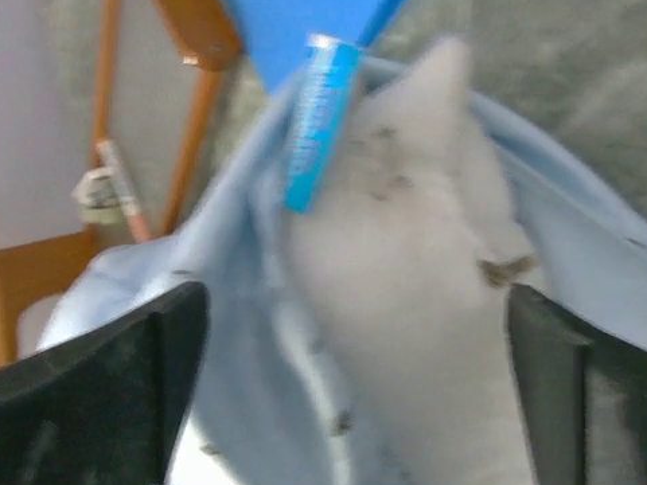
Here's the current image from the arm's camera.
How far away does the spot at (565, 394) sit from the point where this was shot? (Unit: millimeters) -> 95
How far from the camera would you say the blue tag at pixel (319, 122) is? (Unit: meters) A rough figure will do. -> 0.16
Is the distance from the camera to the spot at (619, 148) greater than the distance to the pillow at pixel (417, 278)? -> yes
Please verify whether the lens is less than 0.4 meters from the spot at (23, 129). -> no
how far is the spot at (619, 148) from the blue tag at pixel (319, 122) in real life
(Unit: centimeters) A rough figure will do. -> 11
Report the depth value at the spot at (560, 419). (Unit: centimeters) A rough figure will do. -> 10
